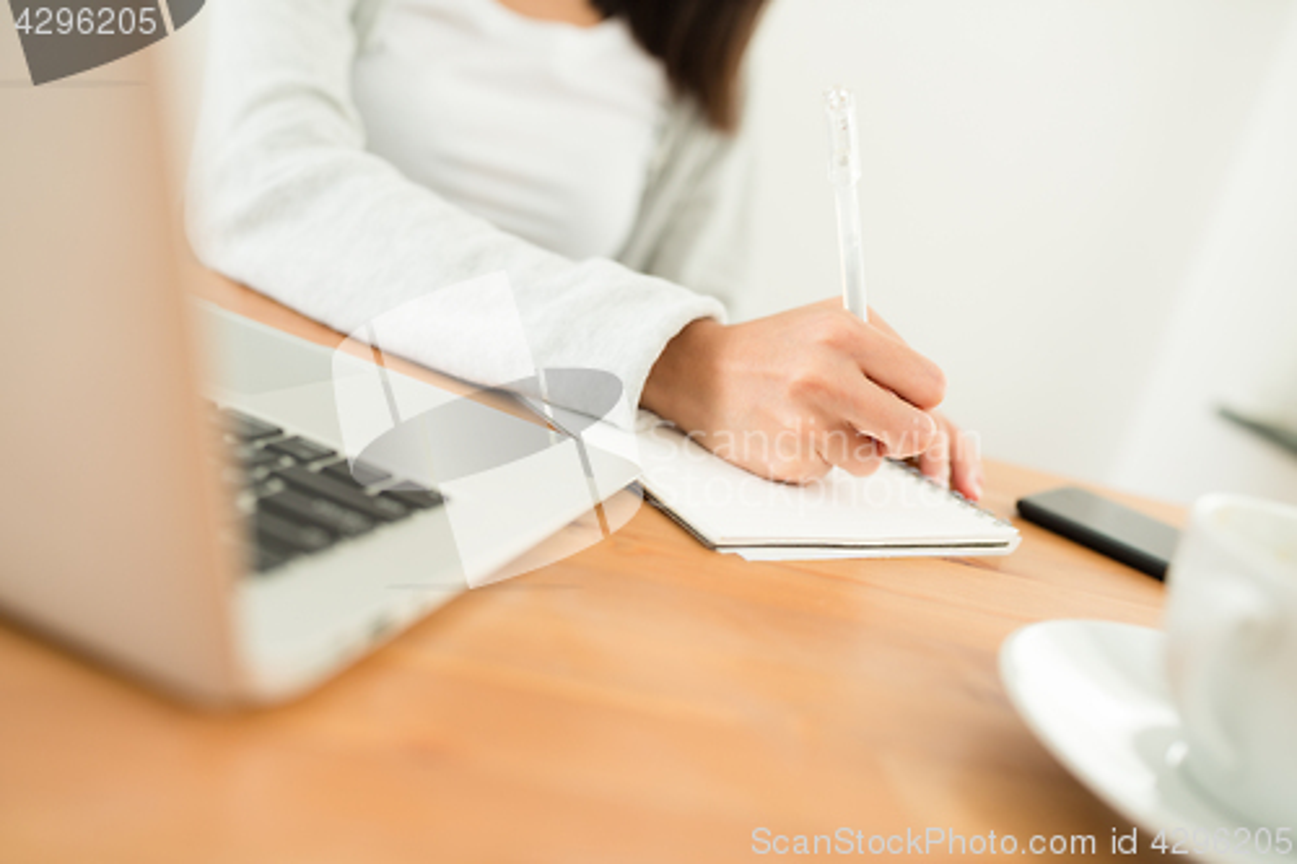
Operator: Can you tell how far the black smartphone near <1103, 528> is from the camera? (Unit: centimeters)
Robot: The black smartphone near <1103, 528> has a depth from the camera of 44.3 centimeters.
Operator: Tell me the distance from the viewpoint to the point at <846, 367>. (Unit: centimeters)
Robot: Looking through the camera, the point at <846, 367> is about 39.0 centimeters away.
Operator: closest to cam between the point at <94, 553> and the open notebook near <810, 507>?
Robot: Comparing the point at <94, 553> with the open notebook near <810, 507>, the nearer to the camera is the point at <94, 553>.
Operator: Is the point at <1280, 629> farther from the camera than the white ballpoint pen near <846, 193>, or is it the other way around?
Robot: Out of the point at <1280, 629> and the white ballpoint pen near <846, 193>, the one further from the camera is the white ballpoint pen near <846, 193>.
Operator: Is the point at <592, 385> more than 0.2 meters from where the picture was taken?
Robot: Yes.
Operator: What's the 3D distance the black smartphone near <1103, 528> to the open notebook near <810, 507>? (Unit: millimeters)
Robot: The estimated distance from the open notebook near <810, 507> to the black smartphone near <1103, 528> is 169 millimeters.
